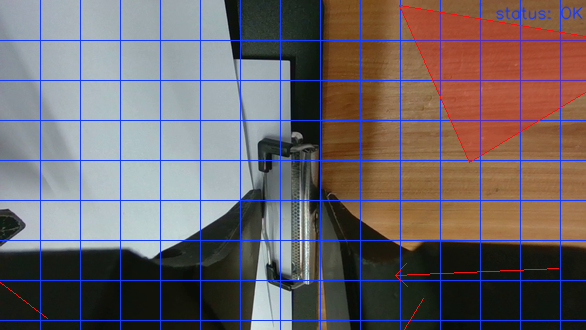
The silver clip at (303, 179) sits 0.6 inches from the gripper's fingertips.
